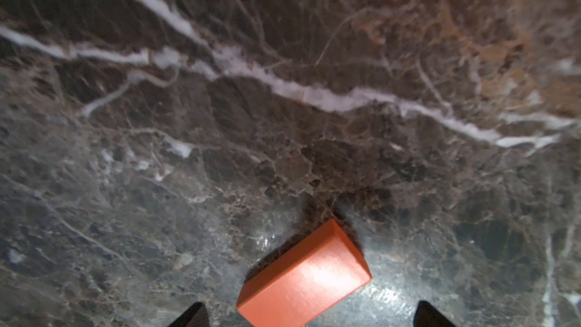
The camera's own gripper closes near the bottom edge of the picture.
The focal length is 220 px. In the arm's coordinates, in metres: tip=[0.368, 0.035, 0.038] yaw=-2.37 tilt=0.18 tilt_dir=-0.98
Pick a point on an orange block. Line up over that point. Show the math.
Orange block: pixel (321, 270)
Spot straight below the gripper: (308, 297)
Offset right in the picture ≈ 0.006 m
Offset up in the picture ≈ 0.015 m
Picture right, in the arm's axes = (cos(yaw), sin(yaw)) = (cos(-2.37), sin(-2.37)) = (-0.717, -0.697)
Picture up, in the arm's axes = (-sin(yaw), cos(yaw)) = (0.697, -0.717)
Move = offset right · picture right + offset up · picture up = 0.006 · (-0.717, -0.697) + 0.015 · (0.697, -0.717) = (0.006, -0.015) m
Goal = tip + move = (0.368, 0.035) + (0.006, -0.015) = (0.374, 0.020) m
Length of the move = √(0.006² + (-0.015)²) = 0.016 m
Already lined up (within 0.02 m)? 0.016 < 0.02, so yes
